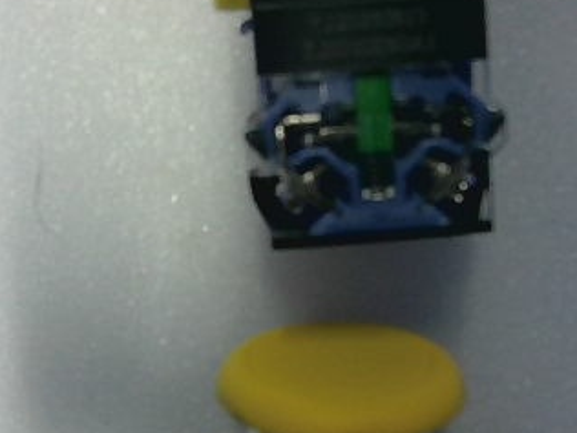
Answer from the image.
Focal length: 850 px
- How much further from the lens than the yellow button at 338,390 is the spot at 20,342? A rough figure will do. Reply in plain English.
- It's 3 cm deeper.
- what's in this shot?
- A blue and black part with exposed metal bits sits above a smooth yellow oval piece on a pale grey surface.
- What distance is the spot at 298,130 from the camera at? A rough figure will do. Reply in plain English.
- That's 12 cm.
- The spot at 574,121 is how far from the camera? A rough figure will do. Reply in plain English.
- I'd estimate 15 cm.
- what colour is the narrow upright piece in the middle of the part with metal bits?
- It's green.
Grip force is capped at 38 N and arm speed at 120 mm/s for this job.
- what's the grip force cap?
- The grip force cap is 38 N.
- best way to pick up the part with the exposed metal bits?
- Grip it by the sides of its housing with light force, and keep off the exposed metal.
